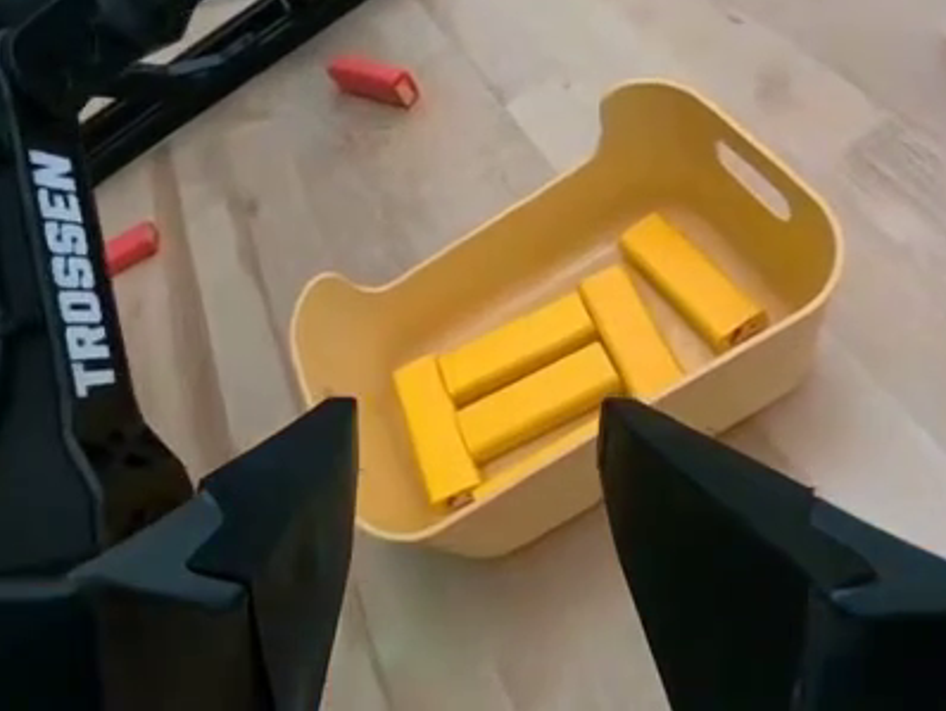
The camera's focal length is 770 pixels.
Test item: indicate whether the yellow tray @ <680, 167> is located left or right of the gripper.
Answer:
right
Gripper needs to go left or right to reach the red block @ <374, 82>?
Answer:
left
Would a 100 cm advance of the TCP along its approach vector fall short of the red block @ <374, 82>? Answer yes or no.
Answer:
no
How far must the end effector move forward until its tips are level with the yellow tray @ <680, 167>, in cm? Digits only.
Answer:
24.8
